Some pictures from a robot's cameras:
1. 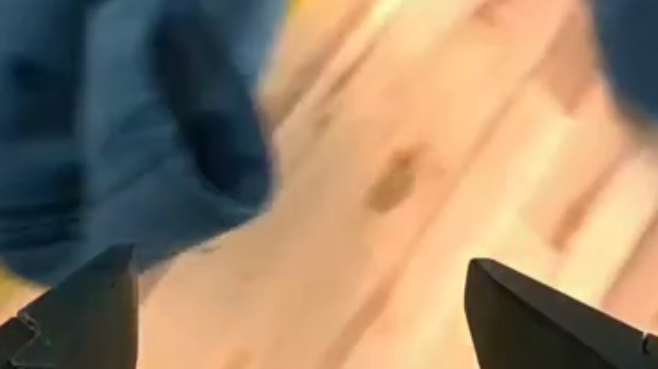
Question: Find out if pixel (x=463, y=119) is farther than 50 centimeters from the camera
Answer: No

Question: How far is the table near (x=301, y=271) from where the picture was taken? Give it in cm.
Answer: 27.7

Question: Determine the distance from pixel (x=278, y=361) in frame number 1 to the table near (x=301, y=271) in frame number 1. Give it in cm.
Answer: 4.4

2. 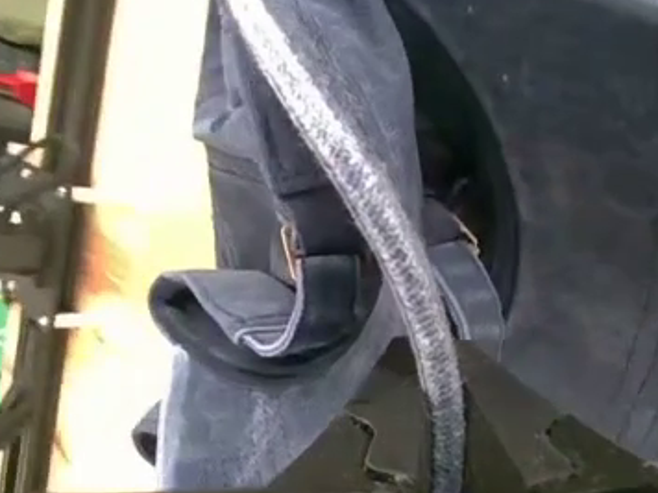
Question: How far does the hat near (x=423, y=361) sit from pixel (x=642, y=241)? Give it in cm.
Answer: 8.6

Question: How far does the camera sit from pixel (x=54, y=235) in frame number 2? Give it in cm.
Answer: 49.7

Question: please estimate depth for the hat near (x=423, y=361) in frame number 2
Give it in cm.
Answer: 8.2

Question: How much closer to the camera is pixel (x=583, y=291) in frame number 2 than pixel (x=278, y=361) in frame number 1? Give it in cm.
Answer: 12.6

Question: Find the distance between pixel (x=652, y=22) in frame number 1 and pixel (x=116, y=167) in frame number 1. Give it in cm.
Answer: 31.2

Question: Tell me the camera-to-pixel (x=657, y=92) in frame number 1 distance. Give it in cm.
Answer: 33.9

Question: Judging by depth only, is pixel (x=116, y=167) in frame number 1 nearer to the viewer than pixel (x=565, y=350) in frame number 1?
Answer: No

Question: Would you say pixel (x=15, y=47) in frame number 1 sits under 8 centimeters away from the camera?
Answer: No

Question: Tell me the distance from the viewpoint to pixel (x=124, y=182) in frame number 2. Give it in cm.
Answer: 41.7

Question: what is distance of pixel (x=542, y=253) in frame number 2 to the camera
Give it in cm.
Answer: 15.2

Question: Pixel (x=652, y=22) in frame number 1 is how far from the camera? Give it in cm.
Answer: 32.9

